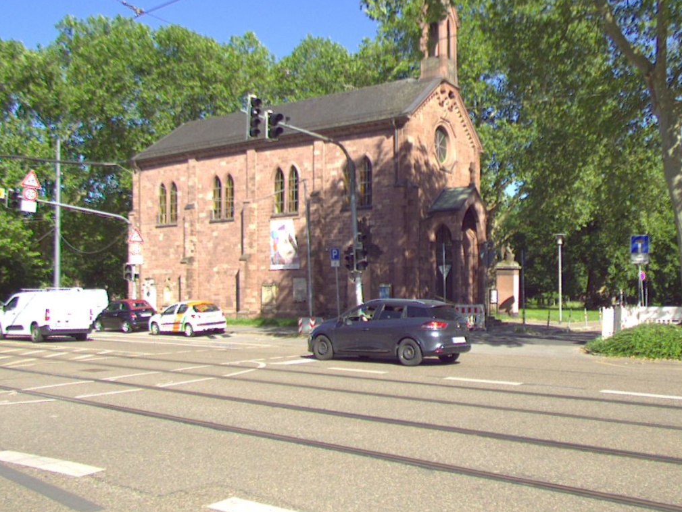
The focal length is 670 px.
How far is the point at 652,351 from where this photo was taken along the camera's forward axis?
15.9m

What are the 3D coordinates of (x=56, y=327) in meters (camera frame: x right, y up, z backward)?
(-9.58, -2.39, -23.98)

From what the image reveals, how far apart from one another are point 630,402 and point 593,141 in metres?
15.1

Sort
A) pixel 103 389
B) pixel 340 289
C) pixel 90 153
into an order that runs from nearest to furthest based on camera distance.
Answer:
pixel 103 389
pixel 340 289
pixel 90 153

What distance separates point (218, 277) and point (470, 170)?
15.2 metres

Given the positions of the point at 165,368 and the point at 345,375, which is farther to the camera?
the point at 165,368

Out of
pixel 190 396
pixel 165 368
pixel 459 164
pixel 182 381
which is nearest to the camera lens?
pixel 190 396

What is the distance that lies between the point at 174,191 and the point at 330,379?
95.8 ft

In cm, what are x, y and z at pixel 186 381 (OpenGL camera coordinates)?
(-311, -248, -1406)

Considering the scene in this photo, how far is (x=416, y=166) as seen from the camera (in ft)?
106

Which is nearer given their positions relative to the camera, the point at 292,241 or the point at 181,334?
the point at 181,334

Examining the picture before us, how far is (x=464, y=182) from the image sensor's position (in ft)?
121

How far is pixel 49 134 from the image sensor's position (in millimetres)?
56661

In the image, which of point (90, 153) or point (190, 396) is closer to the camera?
point (190, 396)

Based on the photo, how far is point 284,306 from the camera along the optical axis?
35419mm

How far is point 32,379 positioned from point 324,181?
20.9 m

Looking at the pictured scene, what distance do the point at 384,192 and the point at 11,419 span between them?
23799 mm

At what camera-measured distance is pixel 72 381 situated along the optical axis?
576 inches

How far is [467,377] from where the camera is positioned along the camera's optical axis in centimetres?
1397

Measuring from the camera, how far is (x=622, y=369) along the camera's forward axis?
1557 cm

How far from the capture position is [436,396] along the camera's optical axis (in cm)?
1089

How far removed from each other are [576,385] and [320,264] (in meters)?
22.5

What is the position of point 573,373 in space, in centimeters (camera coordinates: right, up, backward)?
(528, -257, -1477)
